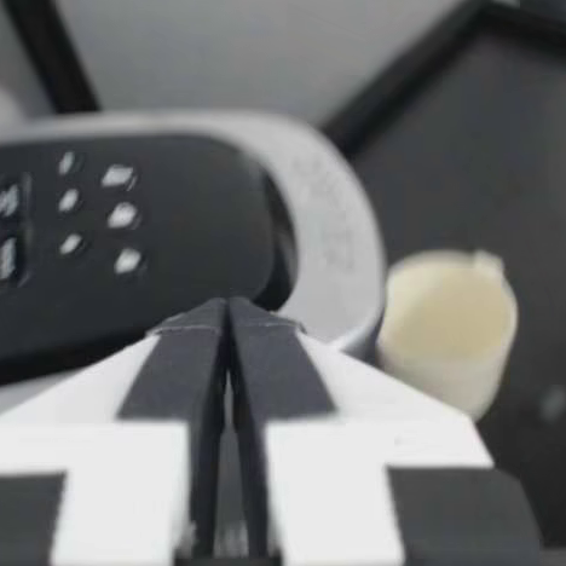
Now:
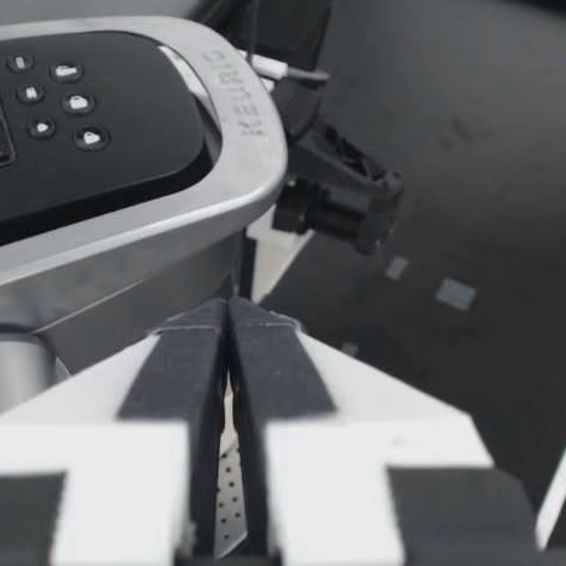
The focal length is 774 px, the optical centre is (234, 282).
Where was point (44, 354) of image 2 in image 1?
hidden
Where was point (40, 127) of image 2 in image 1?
[68, 244]
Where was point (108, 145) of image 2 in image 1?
[147, 271]
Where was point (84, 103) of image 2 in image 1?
[129, 216]
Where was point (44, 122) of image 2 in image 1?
[74, 238]
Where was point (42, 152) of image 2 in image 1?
[64, 277]
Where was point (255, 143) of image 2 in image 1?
[342, 281]
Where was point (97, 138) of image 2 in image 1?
[135, 262]
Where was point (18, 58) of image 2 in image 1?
[67, 158]
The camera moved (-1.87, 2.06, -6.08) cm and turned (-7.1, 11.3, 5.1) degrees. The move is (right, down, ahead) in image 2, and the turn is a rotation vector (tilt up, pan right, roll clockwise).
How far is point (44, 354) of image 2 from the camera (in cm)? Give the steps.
In image 1: hidden, so can't triangulate
Depth by eye ~ 22.9 cm
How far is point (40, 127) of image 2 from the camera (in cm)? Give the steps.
In image 1: (68, 244)
Lens distortion: small
Corrected for the turn = (68, 244) rotated by (7.1, -11.3, -5.1) degrees = (-112, 164)
Shift in x = -112 - 40 = -152 px
Pixels from centre = -112 - 234 = -346 px
Depth = (focal length * move right - pixels from centre * move ahead) / shift = (774 * (-1.87) - (-346) * (-6.08)) / (-152) = (-1447.38 - 2103.68) / (-152) = -3551.06 / (-152) = 23.4 cm
